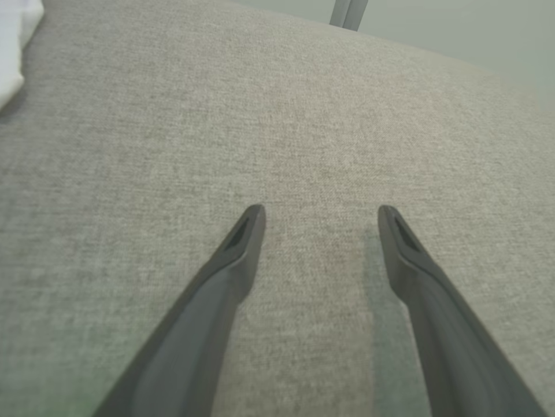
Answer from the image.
Could you tell me how far apart the point at <281, 381> and the point at <81, 108> really are? No need to be exact.
12 centimetres
Tell me which of the point at <81, 108> and the point at <95, 388> is more distant from the lens.
The point at <81, 108>
Does the point at <33, 26> lie beyond 30 centimetres of the camera? Write 1 for yes and 0 for no.
0
Please estimate how far the point at <33, 26> lies from the point at <336, 169>. No need to be exact.
16 centimetres
